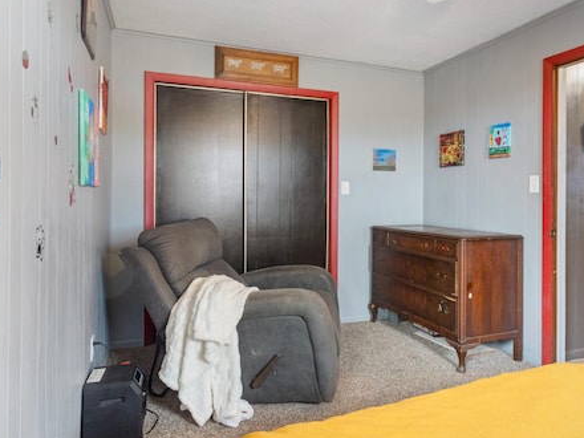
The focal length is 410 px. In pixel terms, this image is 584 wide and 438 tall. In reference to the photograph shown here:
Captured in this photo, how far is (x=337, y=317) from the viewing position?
272 cm

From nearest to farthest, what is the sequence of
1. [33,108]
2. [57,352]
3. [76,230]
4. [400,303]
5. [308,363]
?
[33,108]
[57,352]
[76,230]
[308,363]
[400,303]

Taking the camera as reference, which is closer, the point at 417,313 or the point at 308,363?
the point at 308,363

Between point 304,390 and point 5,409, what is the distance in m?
1.50

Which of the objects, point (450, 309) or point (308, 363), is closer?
point (308, 363)

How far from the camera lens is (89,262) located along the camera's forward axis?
7.05ft

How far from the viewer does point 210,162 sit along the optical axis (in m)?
3.35

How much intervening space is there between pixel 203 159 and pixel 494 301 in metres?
2.43

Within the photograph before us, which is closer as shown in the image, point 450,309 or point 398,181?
point 450,309

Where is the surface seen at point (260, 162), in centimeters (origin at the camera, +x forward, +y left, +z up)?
(347, 26, 48)

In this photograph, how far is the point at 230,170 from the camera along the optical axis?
3401 millimetres

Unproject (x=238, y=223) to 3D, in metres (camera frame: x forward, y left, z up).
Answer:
(3.44, 0.44, -0.03)

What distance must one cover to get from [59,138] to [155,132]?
1929 mm

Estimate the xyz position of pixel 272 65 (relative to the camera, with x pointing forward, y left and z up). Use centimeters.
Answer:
(340, 15, 129)

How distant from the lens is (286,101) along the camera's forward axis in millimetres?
3533

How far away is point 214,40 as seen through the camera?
322 centimetres

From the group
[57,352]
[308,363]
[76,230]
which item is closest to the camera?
[57,352]

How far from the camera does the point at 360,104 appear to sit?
147 inches

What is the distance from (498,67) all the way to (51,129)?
3.01 metres

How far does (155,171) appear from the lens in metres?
3.24

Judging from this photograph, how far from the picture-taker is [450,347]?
2.99 metres

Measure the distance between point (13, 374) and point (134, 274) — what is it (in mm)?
1152

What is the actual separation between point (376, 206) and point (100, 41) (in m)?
2.54
